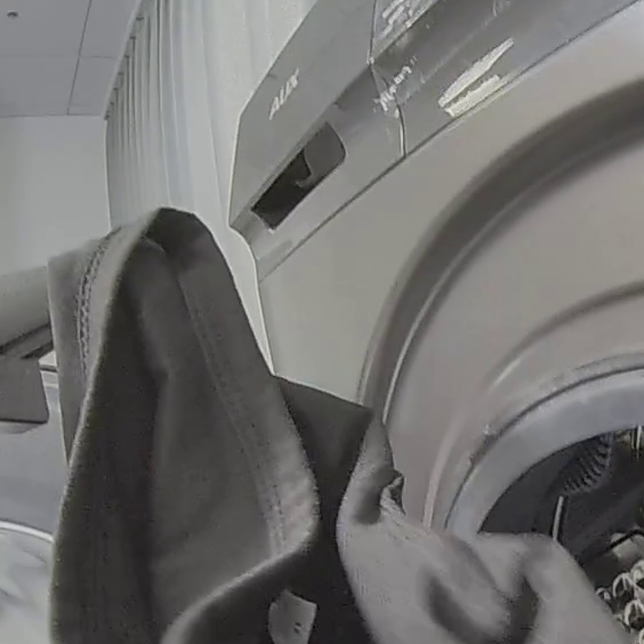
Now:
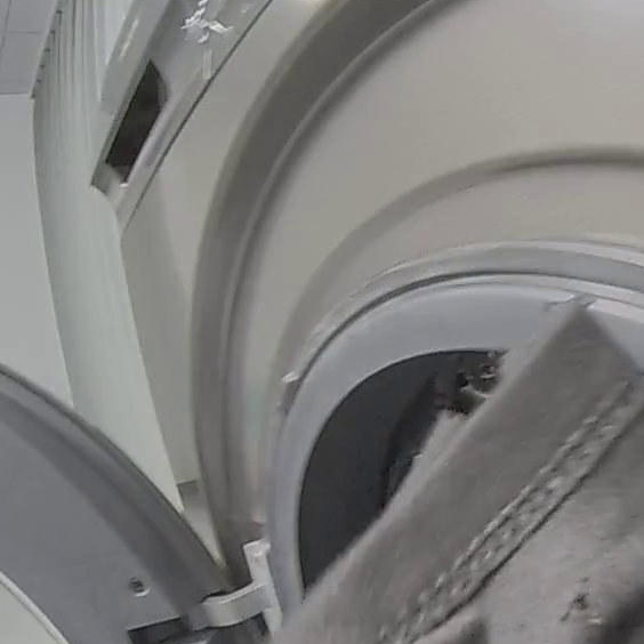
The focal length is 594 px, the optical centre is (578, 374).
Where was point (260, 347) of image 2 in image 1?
[440, 401]
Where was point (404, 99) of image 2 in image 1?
[639, 207]
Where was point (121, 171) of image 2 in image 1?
[269, 219]
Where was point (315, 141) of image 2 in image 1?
[530, 228]
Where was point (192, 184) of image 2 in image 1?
[374, 253]
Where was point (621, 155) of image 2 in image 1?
out of view
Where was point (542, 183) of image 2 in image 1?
out of view
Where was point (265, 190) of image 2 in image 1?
[464, 263]
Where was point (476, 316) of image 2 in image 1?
out of view
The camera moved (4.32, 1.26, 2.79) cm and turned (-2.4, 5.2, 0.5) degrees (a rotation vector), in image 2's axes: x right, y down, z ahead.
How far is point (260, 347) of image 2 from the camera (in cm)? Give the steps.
Same point in image 1: (440, 401)
Lens distortion: too large to triangulate
Depth by eye: about 21.4 cm
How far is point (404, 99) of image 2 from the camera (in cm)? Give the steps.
Same point in image 1: (639, 207)
Lens distortion: too large to triangulate
Depth by eye: about 13.1 cm
